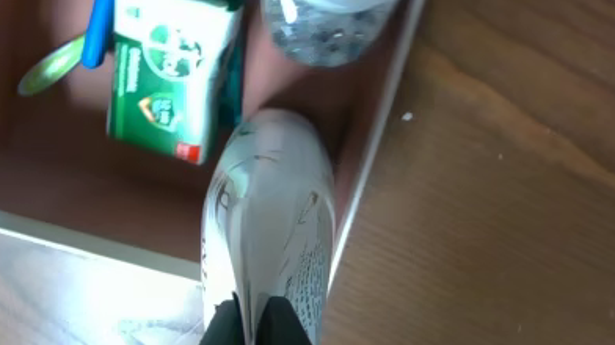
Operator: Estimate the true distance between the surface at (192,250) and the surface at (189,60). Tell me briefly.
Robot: Roughly 87 millimetres in a straight line.
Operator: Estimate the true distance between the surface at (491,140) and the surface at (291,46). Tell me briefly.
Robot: Roughly 154 millimetres in a straight line.
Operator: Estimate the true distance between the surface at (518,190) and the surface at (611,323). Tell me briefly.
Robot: Roughly 105 millimetres in a straight line.
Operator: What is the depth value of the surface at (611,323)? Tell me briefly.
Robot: Roughly 324 millimetres from the viewpoint.
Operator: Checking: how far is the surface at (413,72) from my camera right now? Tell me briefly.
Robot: 274 millimetres, roughly.
